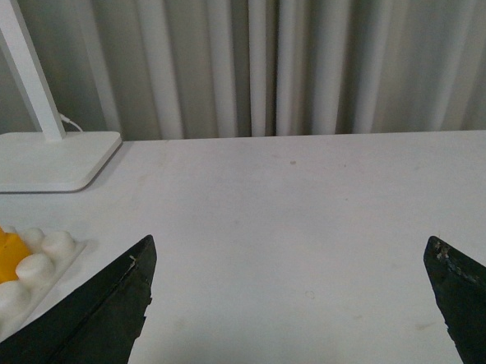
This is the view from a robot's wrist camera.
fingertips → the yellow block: 0.310 metres
